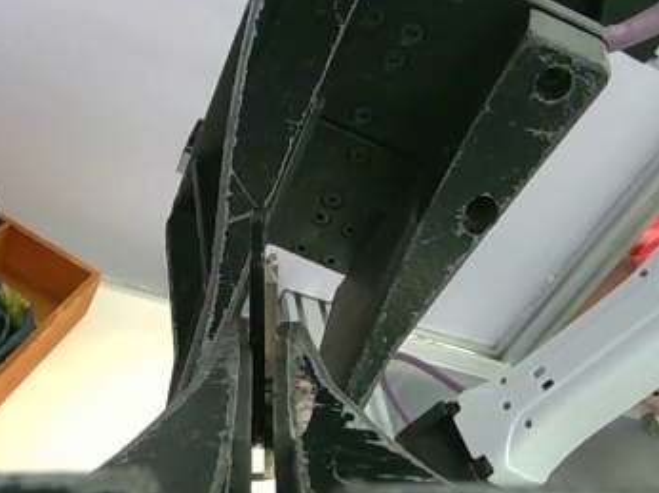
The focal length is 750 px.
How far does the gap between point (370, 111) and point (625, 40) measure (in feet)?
0.38

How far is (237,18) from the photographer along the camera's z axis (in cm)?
60.8

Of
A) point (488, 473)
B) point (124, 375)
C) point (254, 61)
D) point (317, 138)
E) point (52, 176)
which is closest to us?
point (254, 61)

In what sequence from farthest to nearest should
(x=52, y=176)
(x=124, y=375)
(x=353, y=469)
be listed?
1. (x=52, y=176)
2. (x=124, y=375)
3. (x=353, y=469)

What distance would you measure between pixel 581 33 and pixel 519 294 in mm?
724

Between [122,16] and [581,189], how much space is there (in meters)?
0.49

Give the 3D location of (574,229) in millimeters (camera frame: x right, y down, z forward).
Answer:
(261, -19, 818)

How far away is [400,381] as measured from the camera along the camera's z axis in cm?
78.0

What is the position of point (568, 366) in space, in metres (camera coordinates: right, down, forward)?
(0.147, 0.074, 0.471)

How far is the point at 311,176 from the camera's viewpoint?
0.20 metres

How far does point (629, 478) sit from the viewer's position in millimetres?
840

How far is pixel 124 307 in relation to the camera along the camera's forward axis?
2.184 ft

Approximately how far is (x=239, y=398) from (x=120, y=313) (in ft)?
1.92

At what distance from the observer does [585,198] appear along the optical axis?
79.6cm

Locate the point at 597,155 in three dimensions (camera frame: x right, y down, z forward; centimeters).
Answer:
(26.7, -9.2, 76.4)

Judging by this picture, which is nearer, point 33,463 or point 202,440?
point 202,440

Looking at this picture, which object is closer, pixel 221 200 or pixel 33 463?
pixel 221 200

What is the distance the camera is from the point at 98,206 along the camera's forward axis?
27.24 inches

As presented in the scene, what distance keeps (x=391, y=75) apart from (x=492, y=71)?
24 mm

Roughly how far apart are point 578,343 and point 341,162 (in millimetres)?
328

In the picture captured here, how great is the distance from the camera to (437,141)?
0.607 ft

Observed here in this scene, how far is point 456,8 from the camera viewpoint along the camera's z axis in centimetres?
16.2
